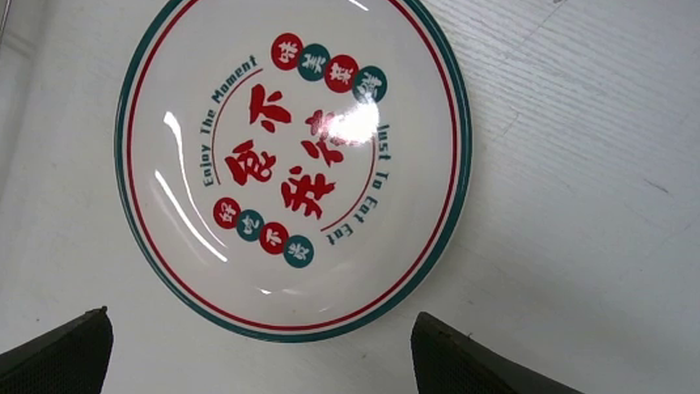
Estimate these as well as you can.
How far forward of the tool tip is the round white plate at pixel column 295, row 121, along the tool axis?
Close to 15.3 centimeters.
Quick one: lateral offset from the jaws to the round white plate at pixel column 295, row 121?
1.2 centimeters to the right, roughly.
